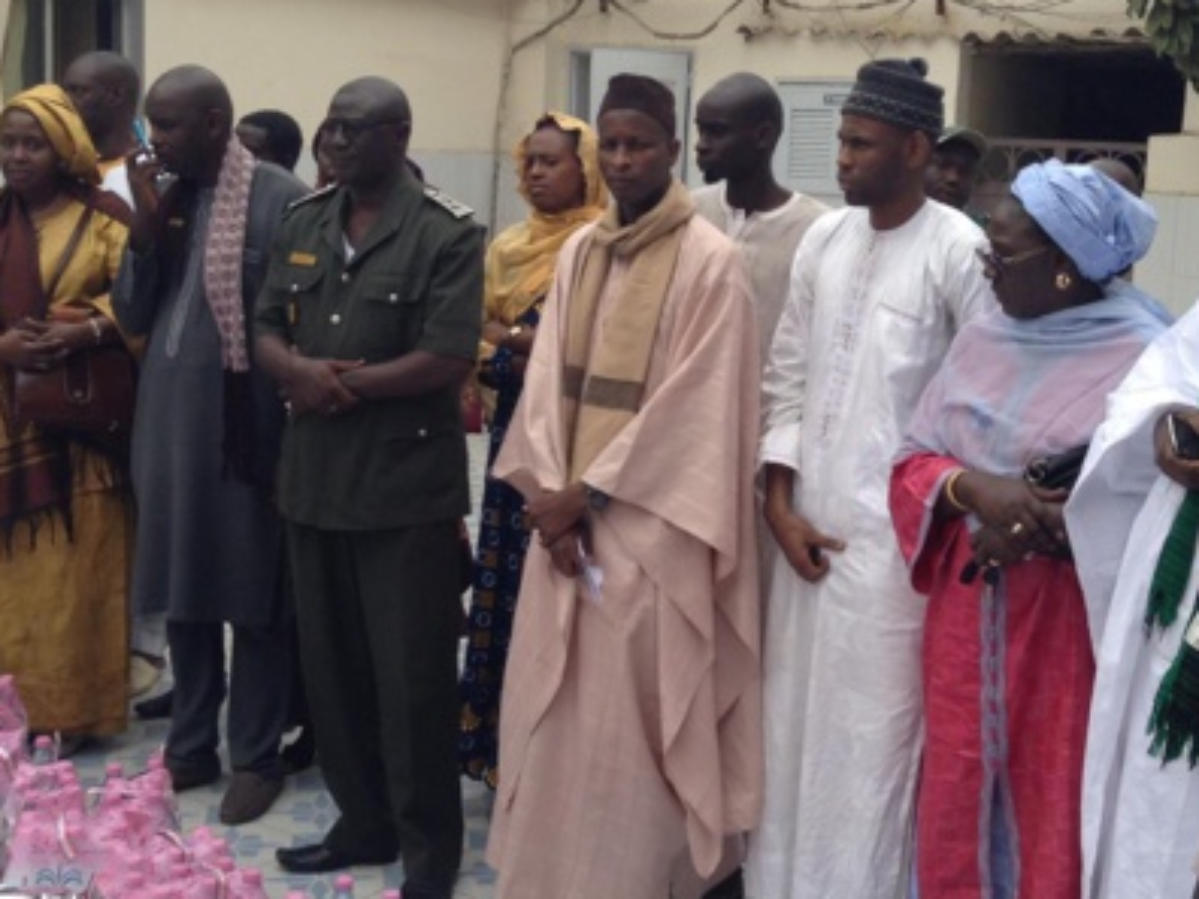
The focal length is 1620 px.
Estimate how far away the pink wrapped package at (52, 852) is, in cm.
327.1
